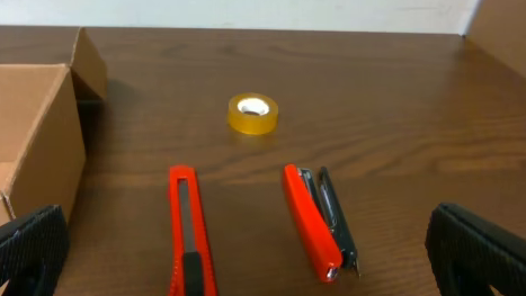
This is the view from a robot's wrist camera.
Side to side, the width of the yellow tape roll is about 2.1 inches.
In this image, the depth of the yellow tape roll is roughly 16.4 inches.
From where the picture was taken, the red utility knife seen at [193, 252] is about 10.2 inches away.
